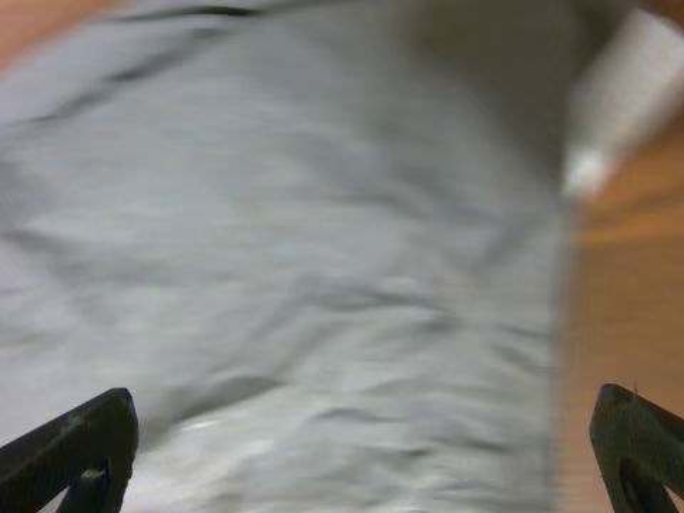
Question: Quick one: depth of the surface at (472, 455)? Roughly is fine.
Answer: 9 in.

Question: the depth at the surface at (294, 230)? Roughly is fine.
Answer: 9 in.

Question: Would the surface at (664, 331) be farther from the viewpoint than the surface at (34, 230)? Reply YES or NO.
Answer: NO.

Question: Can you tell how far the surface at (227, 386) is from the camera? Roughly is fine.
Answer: 10 in.

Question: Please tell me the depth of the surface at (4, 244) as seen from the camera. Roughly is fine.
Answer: 11 in.

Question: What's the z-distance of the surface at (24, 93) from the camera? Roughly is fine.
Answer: 10 in.

